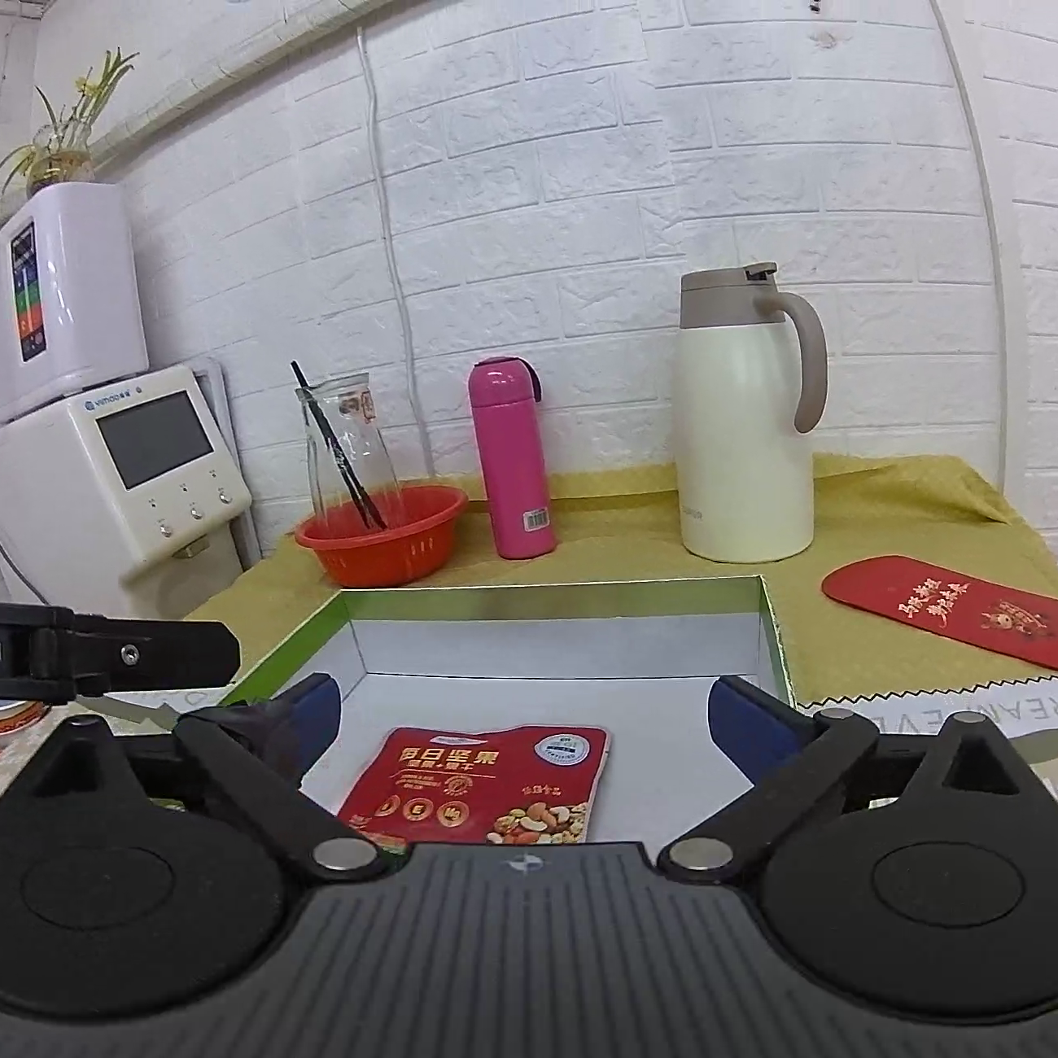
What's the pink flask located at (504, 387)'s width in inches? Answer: 2.4 inches.
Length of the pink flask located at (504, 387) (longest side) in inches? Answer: 7.9 inches.
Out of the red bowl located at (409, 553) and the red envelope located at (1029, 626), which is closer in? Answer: The red envelope.
